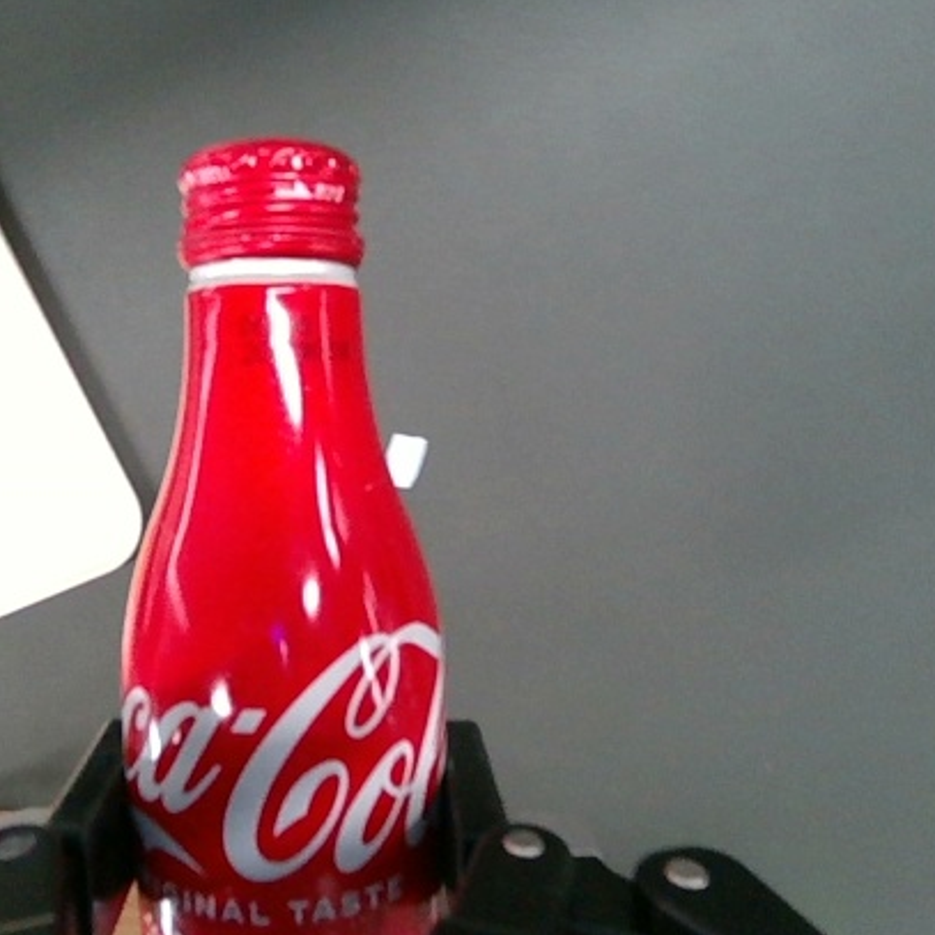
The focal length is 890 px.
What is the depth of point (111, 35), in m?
0.445
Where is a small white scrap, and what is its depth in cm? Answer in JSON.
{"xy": [405, 449], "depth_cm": 48.7}
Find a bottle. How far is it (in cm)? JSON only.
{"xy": [283, 648], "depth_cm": 11.3}
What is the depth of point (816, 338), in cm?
46.6
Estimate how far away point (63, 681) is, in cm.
52.8
